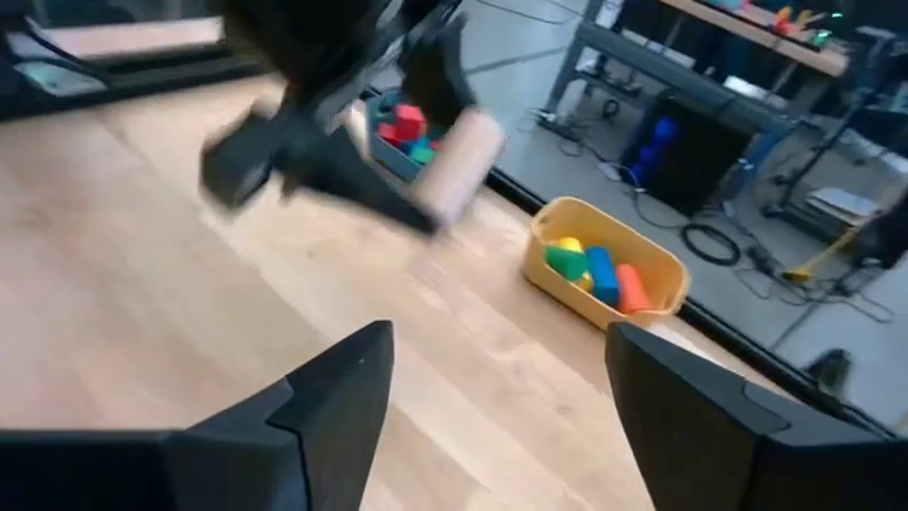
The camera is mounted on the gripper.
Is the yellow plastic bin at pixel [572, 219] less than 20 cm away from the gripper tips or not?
No
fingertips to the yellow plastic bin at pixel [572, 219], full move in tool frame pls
Right 11.4 cm, then down 8.5 cm, then forward 39.7 cm
